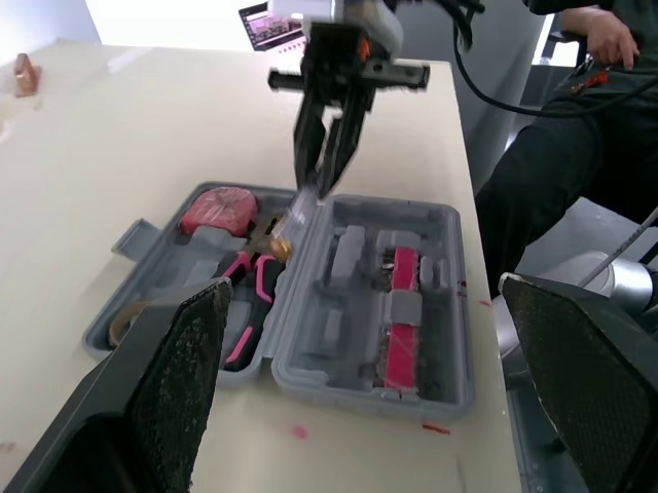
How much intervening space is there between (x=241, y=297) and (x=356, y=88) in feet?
0.53

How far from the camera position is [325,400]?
0.734 ft

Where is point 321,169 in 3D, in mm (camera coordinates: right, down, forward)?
(-7, -55, 284)

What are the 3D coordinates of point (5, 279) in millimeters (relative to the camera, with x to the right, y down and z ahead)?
(-253, 24, 308)

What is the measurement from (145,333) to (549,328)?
78mm

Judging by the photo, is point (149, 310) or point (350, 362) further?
point (350, 362)

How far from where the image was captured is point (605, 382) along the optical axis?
6.6 cm

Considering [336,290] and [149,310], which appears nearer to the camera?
[149,310]

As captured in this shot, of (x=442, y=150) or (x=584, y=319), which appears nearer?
(x=584, y=319)

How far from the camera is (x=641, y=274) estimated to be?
40.1 cm

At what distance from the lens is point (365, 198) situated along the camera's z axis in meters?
0.35

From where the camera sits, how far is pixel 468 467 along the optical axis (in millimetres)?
213

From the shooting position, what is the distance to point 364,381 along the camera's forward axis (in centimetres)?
24.1

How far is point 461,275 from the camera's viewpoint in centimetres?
29.7

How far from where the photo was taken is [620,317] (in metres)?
0.07

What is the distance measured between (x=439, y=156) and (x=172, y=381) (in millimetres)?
440

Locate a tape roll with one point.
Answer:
(123, 320)

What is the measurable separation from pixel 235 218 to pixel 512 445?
252 mm

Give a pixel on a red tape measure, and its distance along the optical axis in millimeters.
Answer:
(218, 211), 343 millimeters
